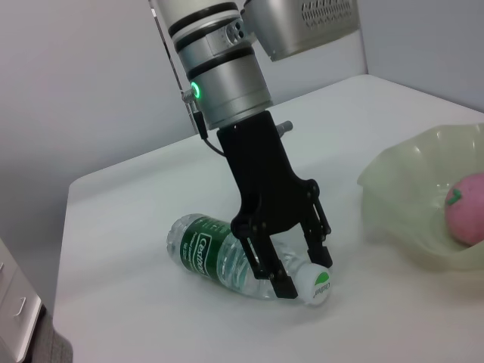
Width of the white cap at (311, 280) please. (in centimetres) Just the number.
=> 3.0
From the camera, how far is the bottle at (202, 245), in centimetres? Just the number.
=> 43.8
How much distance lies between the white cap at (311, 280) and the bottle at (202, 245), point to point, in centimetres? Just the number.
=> 11.7
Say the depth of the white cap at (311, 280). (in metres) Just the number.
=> 0.374
